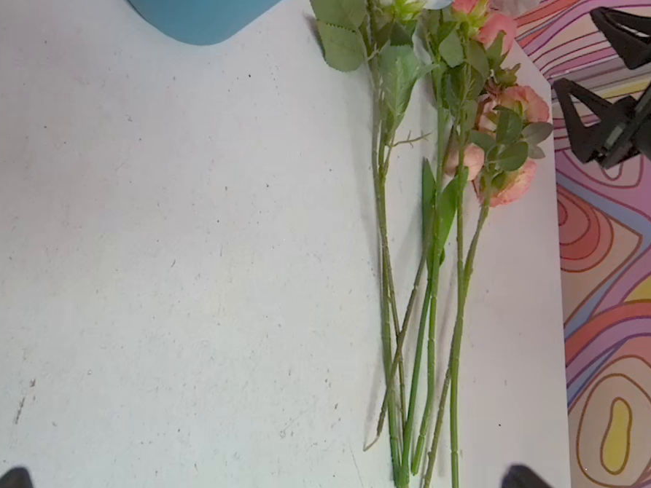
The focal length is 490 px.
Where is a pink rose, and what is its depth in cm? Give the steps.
Location: (517, 183)
Opposite edges: (497, 205), (535, 162)
Apparent size = sqrt((535 - 497)^2 + (205 - 162)^2) = 57 px
Real size: about 6.2 cm
Distance from the camera = focal length * real size / apparent size = 490 * 6.2 / 57 = 53.3 cm
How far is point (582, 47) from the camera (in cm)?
75.2
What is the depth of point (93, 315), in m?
0.24
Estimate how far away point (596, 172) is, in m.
0.77
